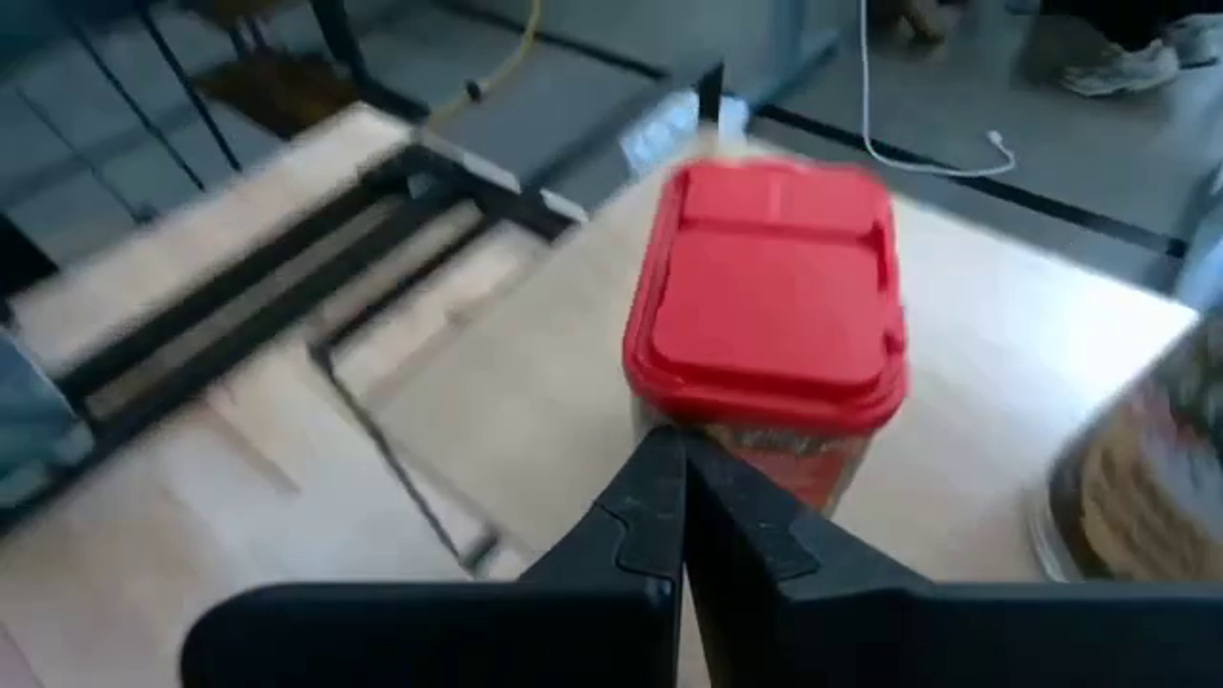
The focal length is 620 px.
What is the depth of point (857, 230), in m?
0.12
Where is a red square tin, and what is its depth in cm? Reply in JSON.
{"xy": [765, 316], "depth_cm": 10.8}
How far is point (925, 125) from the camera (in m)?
1.85
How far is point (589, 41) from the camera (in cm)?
229.9
